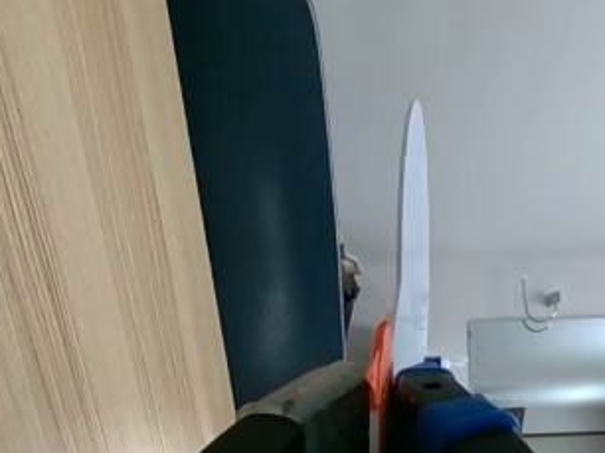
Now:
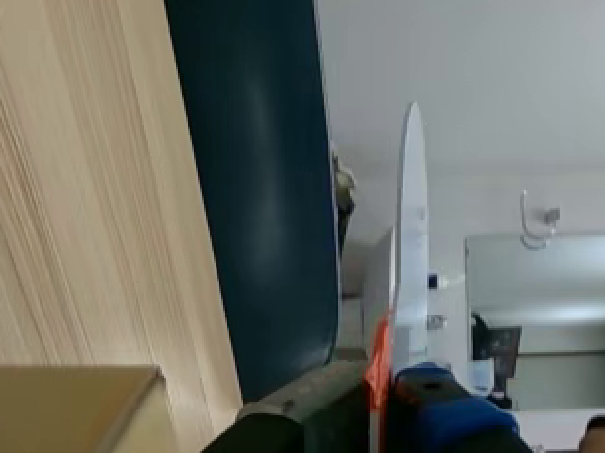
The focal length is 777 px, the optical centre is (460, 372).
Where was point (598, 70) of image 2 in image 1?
[595, 160]
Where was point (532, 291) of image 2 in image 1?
[535, 373]
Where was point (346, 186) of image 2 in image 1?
[352, 272]
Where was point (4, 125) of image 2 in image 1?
[35, 231]
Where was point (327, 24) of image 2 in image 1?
[335, 119]
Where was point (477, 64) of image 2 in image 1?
[479, 155]
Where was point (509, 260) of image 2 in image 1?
[511, 342]
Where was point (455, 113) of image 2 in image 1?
[458, 202]
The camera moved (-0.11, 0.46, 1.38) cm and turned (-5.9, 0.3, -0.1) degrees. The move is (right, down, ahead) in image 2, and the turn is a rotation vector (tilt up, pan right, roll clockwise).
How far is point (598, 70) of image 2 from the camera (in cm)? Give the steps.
Match in image 1: (595, 160)
Lens distortion: small
With the camera's turn undone = (595, 160) rotated by (5.9, -0.3, 0.1) degrees = (596, 72)
Parallax in x = 596 - 598 = -2 px, too small to triangulate
Estimated depth ≈ 200.2 cm
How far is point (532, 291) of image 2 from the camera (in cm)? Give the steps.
Match in image 1: (535, 373)
Lens distortion: small
With the camera's turn undone = (535, 373) rotated by (5.9, -0.3, 0.1) degrees = (531, 293)
Parallax in y = 293 - 291 = 2 px, too small to triangulate
Estimated depth ≈ 301.8 cm
